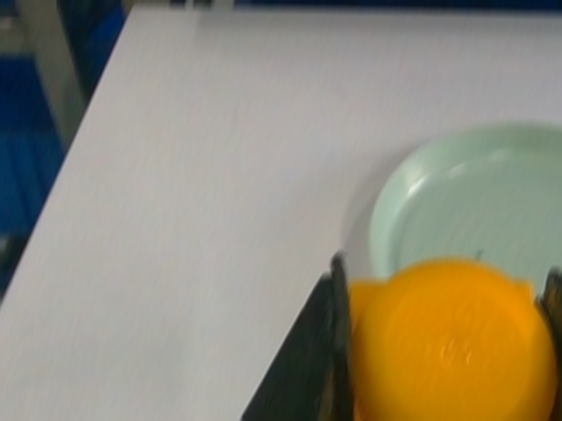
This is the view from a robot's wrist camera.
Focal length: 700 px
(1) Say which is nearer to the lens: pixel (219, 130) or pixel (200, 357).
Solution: pixel (200, 357)
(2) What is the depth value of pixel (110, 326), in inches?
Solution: 13.9
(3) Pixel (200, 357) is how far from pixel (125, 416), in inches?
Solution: 1.5
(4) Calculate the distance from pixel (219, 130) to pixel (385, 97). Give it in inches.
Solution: 4.5
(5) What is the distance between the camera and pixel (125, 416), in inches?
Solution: 12.5
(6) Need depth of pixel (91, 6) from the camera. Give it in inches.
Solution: 27.8
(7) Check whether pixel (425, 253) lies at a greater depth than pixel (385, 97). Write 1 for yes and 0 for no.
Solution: 0
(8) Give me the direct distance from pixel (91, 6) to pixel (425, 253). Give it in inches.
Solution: 19.2
